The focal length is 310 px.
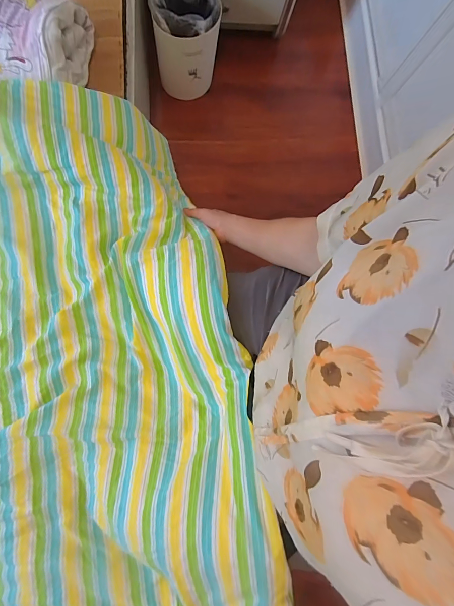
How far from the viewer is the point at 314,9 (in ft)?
3.66

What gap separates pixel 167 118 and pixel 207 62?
219 mm

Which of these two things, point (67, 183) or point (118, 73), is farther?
point (118, 73)

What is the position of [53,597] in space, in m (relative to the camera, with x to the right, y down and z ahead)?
(-0.273, 0.446, 0.471)

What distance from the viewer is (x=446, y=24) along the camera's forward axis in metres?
0.79

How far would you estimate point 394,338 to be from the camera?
0.25 metres

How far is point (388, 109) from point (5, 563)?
1479mm

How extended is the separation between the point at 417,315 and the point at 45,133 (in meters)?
0.63

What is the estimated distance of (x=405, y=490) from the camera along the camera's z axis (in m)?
0.22

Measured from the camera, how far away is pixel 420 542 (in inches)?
8.08

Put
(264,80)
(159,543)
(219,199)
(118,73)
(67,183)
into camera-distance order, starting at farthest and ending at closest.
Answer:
(264,80) > (219,199) > (118,73) > (67,183) > (159,543)

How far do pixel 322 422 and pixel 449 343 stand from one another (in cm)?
11.3

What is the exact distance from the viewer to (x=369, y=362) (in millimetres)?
262

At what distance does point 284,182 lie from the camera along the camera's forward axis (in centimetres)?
108.9

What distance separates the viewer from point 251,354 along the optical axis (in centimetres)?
52.6

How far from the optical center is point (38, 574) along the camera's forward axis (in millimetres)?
471

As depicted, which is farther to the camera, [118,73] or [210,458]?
[118,73]

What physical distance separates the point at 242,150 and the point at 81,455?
1.05 metres

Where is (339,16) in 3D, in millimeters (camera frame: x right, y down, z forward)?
(424, -1133, 1184)

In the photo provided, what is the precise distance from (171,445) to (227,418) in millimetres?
102

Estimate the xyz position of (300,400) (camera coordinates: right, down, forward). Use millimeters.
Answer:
(63, 88, 309)

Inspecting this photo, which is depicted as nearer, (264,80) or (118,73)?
(118,73)

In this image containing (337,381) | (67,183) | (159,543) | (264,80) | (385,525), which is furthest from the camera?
(264,80)
